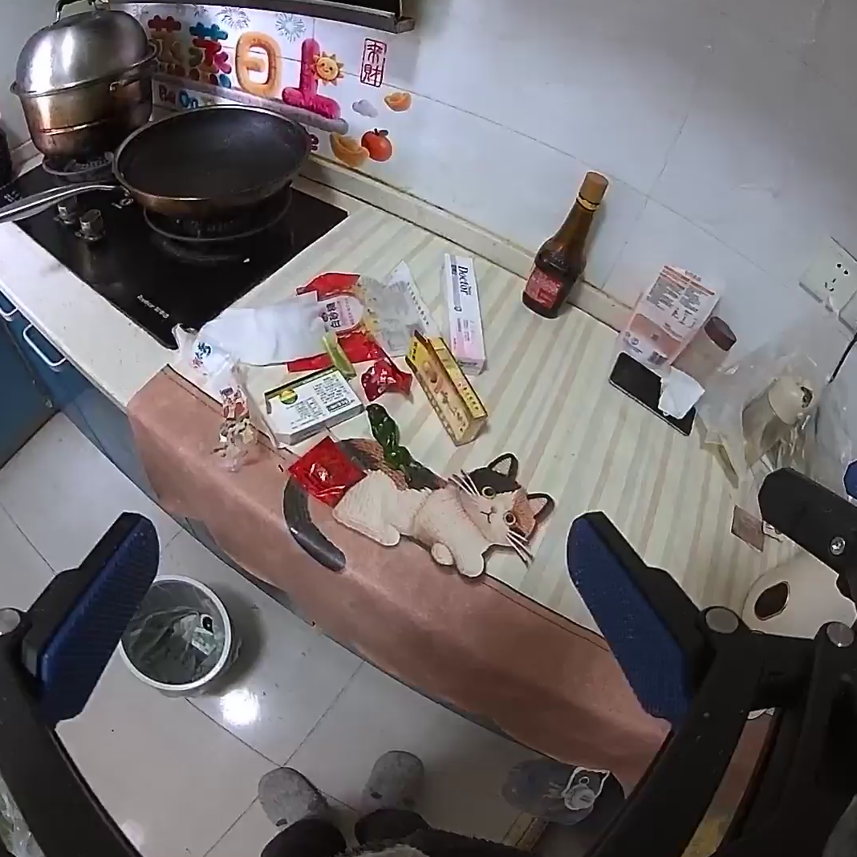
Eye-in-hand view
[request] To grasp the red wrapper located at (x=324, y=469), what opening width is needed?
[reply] Close to 5.9 centimetres.
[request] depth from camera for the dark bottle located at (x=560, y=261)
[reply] Maybe 65.1 centimetres.
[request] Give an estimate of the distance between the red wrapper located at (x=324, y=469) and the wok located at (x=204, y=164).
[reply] That's roughly 54.8 centimetres.
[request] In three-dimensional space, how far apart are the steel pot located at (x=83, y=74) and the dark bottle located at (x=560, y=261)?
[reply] I get 86.0 centimetres.
